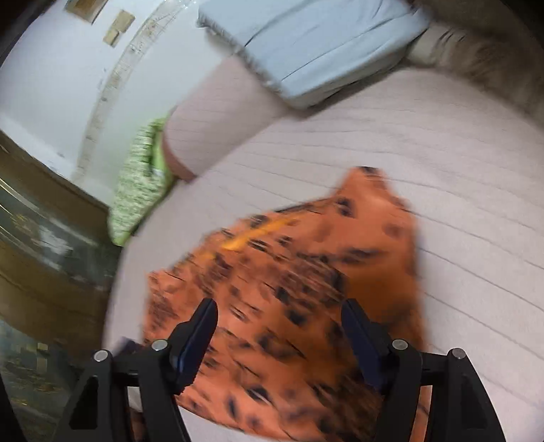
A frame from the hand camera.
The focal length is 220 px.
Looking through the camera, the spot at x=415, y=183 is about 20.3 centimetres away.
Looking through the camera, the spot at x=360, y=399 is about 12.3 centimetres away.
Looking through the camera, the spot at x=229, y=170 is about 51.1 centimetres away.
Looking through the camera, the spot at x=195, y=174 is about 67.3 centimetres away.
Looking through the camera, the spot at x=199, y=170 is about 66.0 centimetres away.
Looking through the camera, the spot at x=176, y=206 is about 63.7 centimetres away.
